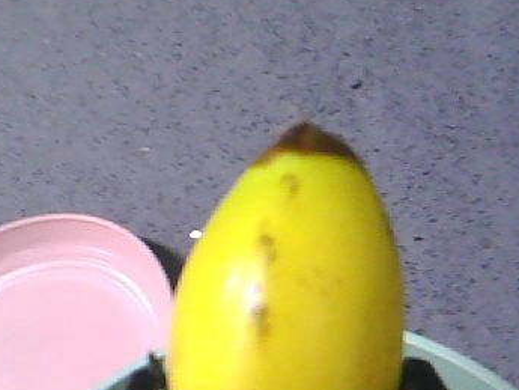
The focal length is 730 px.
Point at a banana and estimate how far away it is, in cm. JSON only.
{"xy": [285, 356], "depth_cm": 9.1}
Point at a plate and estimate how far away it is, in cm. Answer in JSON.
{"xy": [18, 326], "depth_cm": 39.4}
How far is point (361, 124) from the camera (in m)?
0.40
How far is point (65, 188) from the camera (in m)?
0.46
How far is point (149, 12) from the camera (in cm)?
54.6
